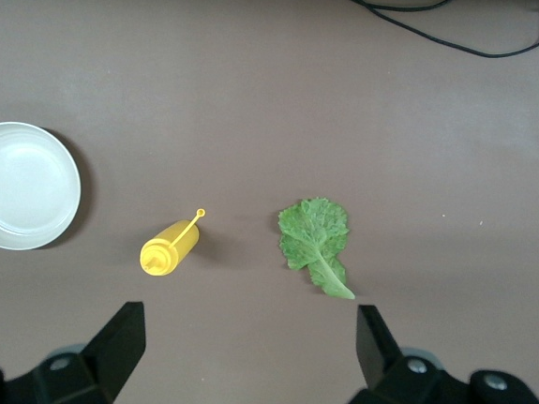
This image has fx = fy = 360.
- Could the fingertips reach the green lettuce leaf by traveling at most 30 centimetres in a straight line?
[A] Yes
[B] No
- [B] No
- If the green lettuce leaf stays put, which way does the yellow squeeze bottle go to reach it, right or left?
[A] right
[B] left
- [A] right
